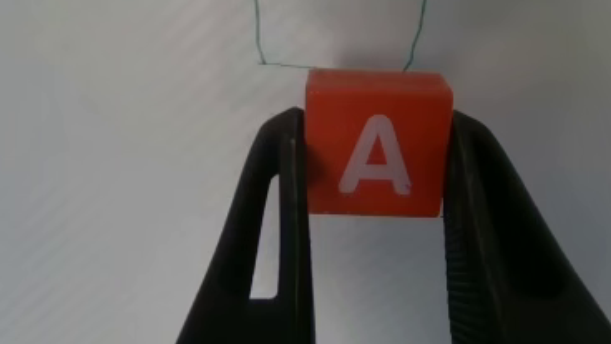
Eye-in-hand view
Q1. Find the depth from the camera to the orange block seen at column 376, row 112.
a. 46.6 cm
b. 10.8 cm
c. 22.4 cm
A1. b. 10.8 cm

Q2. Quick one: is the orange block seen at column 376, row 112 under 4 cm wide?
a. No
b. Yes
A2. b. Yes

